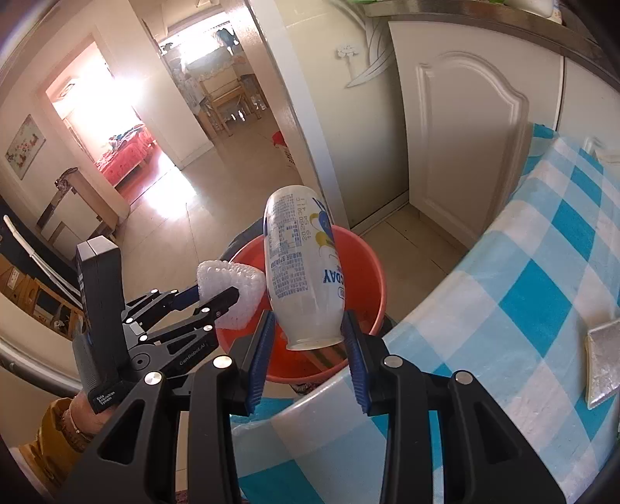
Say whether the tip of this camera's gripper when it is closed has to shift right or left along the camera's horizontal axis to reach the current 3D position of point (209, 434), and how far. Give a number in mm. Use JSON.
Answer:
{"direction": "left", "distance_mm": 27}

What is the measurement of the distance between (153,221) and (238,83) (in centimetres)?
153.7

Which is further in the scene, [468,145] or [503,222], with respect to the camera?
[468,145]

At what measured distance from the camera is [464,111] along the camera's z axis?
0.363m

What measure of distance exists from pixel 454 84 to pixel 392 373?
21.67 inches

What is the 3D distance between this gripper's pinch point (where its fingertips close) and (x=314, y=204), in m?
0.067

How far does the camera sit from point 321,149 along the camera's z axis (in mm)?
571

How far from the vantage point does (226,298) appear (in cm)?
20.8

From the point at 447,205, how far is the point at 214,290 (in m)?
0.679

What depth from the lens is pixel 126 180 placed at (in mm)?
2933

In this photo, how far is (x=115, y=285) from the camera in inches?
4.21

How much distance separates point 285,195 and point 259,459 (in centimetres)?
17.4

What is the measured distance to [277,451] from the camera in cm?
11.5

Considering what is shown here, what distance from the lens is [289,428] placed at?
123 mm

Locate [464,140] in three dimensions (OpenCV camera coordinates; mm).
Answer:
(352, -269, 422)

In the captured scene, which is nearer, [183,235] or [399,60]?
[399,60]

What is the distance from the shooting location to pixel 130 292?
125.9 cm

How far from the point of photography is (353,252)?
1.003ft

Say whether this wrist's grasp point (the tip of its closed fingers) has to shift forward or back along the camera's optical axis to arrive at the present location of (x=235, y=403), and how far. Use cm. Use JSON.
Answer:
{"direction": "back", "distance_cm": 6.7}

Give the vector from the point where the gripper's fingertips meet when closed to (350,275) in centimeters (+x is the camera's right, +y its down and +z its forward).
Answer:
(5.6, -1.0, 21.7)

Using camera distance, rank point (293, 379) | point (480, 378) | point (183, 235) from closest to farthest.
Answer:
1. point (480, 378)
2. point (293, 379)
3. point (183, 235)

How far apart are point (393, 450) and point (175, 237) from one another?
1644 mm

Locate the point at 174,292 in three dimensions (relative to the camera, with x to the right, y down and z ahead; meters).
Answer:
(-0.140, 0.037, 0.212)

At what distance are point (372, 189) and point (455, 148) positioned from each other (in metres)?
0.371

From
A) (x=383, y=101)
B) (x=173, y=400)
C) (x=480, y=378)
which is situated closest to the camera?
(x=173, y=400)

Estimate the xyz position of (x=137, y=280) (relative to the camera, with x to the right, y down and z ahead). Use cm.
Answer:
(-118.1, 15.7, 129.4)

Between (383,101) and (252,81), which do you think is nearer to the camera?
(383,101)
